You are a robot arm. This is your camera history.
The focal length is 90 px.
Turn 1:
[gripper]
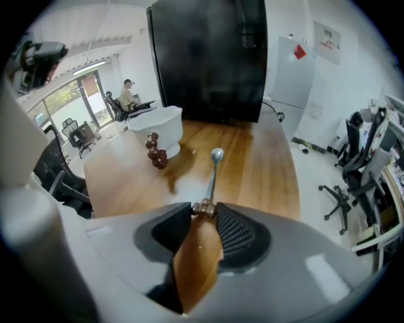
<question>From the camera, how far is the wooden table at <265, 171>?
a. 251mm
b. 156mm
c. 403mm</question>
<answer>b</answer>
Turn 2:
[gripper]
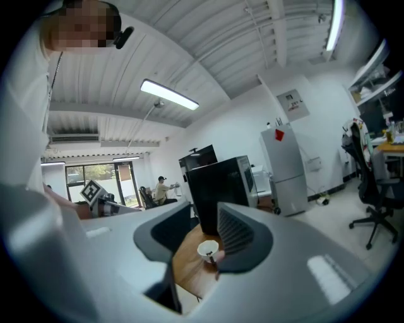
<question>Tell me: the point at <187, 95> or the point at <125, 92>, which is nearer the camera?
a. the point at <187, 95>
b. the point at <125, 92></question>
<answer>b</answer>
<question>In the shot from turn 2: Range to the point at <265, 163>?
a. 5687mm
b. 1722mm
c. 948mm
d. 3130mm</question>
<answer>b</answer>
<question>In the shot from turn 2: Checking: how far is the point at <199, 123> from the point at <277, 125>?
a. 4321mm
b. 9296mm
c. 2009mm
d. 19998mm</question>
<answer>c</answer>
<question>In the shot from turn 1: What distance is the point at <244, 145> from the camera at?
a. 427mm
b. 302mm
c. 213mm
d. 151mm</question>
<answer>c</answer>
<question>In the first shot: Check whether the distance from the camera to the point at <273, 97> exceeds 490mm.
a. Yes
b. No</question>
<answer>a</answer>
